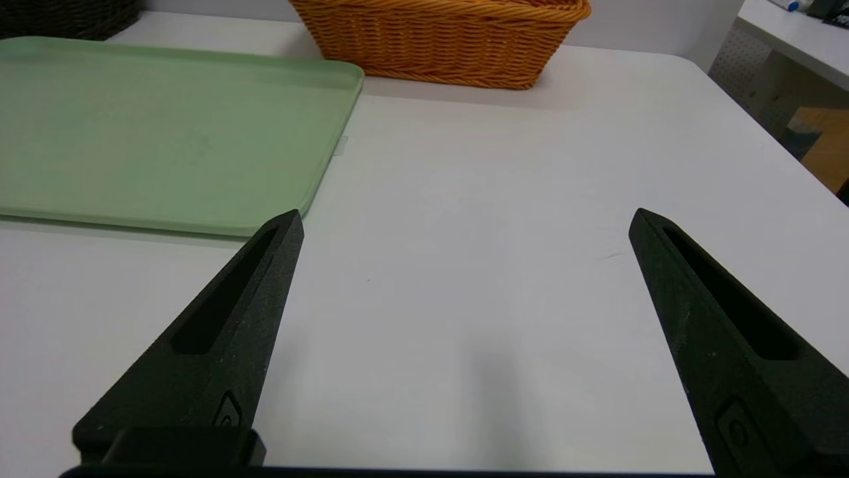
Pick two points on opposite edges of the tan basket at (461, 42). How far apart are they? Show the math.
Real size ≈ 23.8 cm
Edges: (318, 44), (560, 44)
Size in pixels = 560 - 318 = 242 px
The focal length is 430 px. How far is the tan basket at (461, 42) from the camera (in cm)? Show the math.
Distance from the camera = focal length * real size / size in pixels = 430 * 23.8 / 242 = 42.3 cm
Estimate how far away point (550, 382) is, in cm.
20.6
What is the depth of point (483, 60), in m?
0.42
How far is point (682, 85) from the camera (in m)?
0.49
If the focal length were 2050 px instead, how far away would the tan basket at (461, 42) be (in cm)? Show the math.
Distance from the camera = focal length * real size / size in pixels = 2050 * 23.8 / 242 = 201.6 cm
